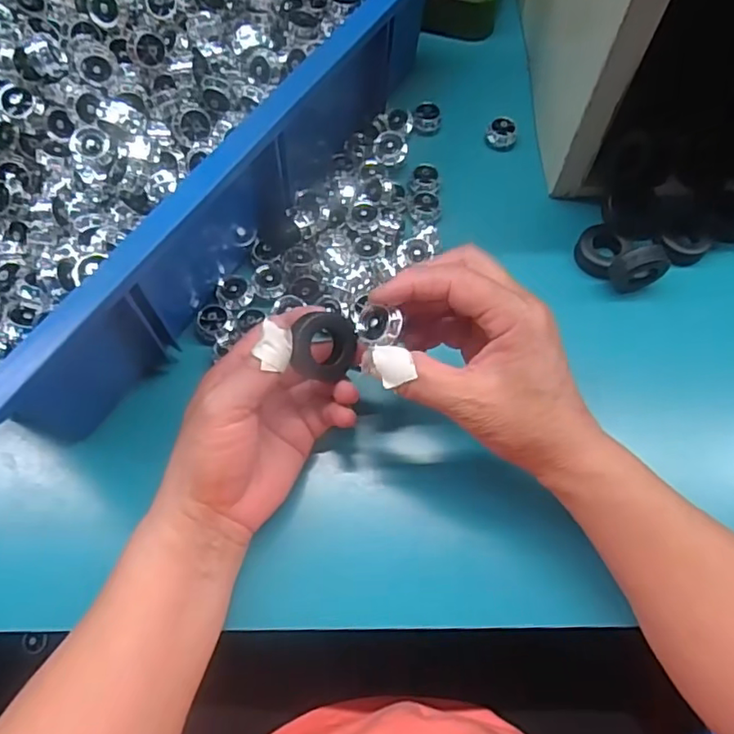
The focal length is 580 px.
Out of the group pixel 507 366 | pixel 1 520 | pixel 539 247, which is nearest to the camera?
pixel 507 366

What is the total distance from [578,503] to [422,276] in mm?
137

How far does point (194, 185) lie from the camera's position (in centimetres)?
31.4

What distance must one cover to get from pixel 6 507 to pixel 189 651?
151 millimetres

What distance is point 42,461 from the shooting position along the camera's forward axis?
0.359 metres

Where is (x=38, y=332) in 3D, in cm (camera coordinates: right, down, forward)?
(-15.5, -1.6, 27.5)

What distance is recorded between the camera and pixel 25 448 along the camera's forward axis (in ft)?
1.194

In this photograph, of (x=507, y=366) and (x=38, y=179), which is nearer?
(x=507, y=366)

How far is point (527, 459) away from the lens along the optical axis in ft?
0.936

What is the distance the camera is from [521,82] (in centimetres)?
52.4

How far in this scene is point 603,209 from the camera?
17.25 inches

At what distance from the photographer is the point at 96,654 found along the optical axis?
0.271 meters

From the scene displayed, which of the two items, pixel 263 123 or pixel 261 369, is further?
pixel 263 123

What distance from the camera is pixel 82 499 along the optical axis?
0.355 metres

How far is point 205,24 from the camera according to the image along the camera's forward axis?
399 mm

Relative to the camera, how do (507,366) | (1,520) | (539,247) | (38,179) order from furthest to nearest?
(539,247) → (38,179) → (1,520) → (507,366)

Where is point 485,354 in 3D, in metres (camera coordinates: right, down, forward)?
(0.058, -0.006, 0.286)

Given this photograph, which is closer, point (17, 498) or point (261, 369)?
point (261, 369)

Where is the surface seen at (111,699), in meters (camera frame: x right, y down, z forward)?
(-0.116, 0.151, 0.266)

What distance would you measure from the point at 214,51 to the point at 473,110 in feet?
0.747

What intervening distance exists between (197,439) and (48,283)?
11.5 centimetres

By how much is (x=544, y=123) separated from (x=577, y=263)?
0.437ft

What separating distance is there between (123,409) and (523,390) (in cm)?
24.9
